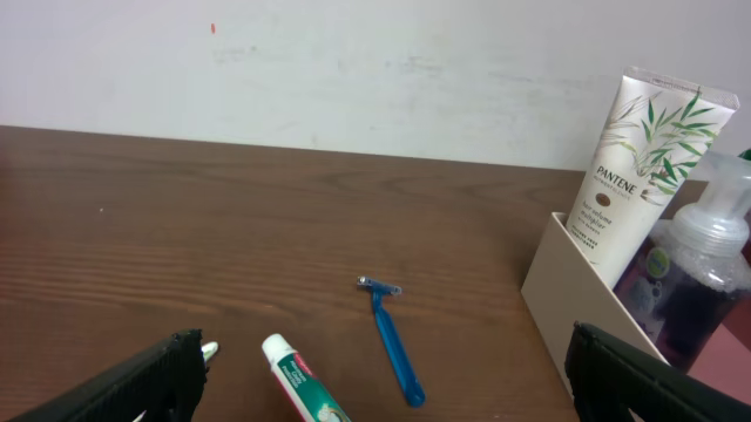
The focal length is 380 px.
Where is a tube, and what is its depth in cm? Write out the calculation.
Pixel: (669, 116)
Endpoints: (575, 241), (686, 82)
Size in pixels = sqrt((686 - 575)^2 + (241 - 82)^2) = 194 px
Real size ≈ 12.5 cm
Depth = focal length * real size / size in pixels = 380 * 12.5 / 194 = 24.5 cm
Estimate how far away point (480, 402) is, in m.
0.268
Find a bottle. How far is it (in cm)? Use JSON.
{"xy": [684, 283], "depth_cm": 25.6}
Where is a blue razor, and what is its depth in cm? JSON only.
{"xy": [379, 288], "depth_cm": 35.2}
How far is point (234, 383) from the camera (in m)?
0.263
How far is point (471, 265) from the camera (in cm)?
40.1
